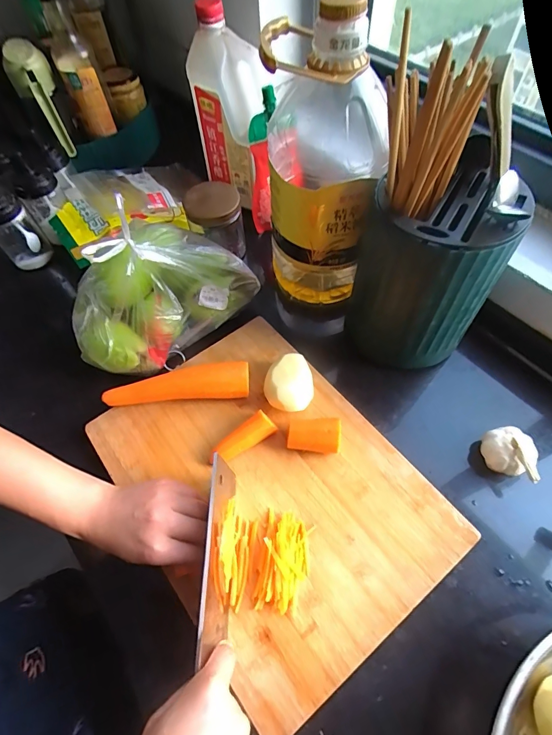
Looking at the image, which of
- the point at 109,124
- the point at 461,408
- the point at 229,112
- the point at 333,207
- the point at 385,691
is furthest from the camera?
the point at 109,124

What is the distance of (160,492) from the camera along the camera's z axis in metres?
0.359

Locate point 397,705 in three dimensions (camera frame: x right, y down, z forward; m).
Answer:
(0.109, 0.305, 0.347)

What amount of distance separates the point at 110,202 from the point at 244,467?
1.560 feet

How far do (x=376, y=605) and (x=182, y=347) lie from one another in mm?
368

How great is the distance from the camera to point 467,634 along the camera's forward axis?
0.371 m

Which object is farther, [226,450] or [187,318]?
[187,318]

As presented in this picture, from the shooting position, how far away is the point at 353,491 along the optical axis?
0.420 meters

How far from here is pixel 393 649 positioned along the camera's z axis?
1.205 ft

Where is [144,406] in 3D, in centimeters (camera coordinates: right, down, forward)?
(-16.0, 4.8, 47.0)

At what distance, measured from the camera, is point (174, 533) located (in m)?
0.341

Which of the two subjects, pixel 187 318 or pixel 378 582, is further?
pixel 187 318

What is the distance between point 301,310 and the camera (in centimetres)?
59.5

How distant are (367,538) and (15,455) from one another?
1.132 feet

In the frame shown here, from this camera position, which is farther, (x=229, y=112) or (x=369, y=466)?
(x=229, y=112)

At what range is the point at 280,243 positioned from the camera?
0.526 meters

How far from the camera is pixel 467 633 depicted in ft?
1.219

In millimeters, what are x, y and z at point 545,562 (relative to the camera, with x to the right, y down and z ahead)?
(285, 206, 406)

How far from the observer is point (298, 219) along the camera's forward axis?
0.464 metres

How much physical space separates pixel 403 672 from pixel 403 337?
335 mm

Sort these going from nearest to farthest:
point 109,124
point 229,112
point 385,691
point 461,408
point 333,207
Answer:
point 385,691 < point 333,207 < point 461,408 < point 229,112 < point 109,124

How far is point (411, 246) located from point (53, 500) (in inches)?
16.00

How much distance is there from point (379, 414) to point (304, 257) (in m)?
0.229
